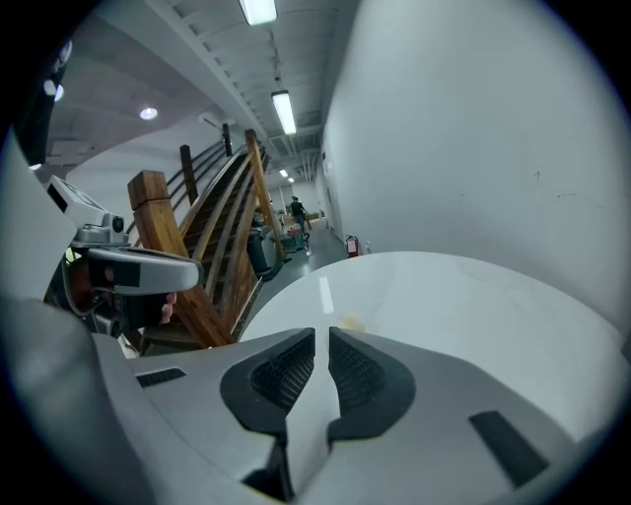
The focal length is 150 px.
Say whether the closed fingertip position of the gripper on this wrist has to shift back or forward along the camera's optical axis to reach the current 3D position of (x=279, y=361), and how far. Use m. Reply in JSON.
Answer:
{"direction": "back", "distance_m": 0.036}

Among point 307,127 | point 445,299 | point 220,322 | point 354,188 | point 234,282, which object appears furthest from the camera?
point 307,127

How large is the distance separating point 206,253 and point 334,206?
2410 millimetres

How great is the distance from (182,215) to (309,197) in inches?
137.46

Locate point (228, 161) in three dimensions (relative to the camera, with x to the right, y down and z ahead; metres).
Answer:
(-1.016, -1.051, 1.335)

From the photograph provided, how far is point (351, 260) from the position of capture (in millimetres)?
420

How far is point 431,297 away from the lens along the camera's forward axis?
22.3 cm

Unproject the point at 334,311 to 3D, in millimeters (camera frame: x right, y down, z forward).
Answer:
(26, 97, 252)

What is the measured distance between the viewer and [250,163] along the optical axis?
6.965ft

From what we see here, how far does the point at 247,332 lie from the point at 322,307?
5.63 inches

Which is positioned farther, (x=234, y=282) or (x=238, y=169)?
(x=238, y=169)

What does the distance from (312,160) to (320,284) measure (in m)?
4.798

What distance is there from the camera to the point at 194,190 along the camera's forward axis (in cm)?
227.0

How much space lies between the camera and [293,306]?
28.4 cm

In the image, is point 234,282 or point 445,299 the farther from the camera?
point 234,282

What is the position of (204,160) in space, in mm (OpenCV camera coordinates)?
(-2701, -2244, 2614)

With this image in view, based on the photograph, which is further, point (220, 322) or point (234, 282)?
point (234, 282)

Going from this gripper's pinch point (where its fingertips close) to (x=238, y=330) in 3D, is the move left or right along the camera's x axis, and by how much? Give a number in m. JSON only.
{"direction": "left", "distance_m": 0.759}

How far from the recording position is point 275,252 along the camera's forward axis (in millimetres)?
2333

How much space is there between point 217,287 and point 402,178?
5.384ft

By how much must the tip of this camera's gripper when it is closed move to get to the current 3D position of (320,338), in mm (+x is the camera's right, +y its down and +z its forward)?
(8, 66, 92)

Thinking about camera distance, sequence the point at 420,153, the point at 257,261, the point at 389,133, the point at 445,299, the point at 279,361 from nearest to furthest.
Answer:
the point at 279,361 < the point at 445,299 < the point at 420,153 < the point at 389,133 < the point at 257,261

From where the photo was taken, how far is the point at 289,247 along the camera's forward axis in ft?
10.062

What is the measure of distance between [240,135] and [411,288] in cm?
583.8

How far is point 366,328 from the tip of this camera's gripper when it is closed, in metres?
0.133

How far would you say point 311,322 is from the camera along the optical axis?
238mm

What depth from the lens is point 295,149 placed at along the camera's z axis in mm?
3381
